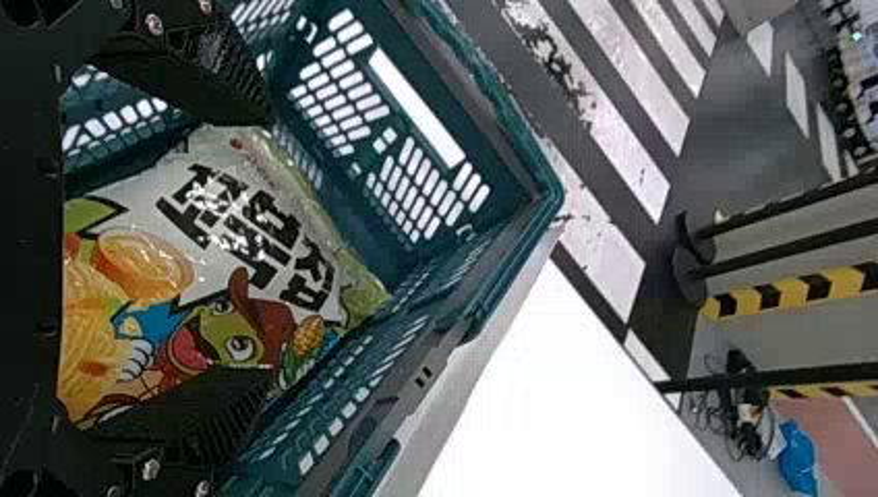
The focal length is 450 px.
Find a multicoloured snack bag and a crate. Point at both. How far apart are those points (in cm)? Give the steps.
Multicoloured snack bag: at (218, 278), depth ~ 24.1 cm
Crate: at (404, 131), depth ~ 29.7 cm
Offset in the image plane ~ 13.4 cm
Depth offset = 29.7 - 24.1 = 5.6 cm
Distance = sqrt(offset in the image plane**2 + depth offset**2) = sqrt(13.4**2 + 5.6**2) = 14.5 cm
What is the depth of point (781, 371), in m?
1.443
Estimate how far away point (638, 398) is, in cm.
51.3
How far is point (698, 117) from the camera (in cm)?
330.9
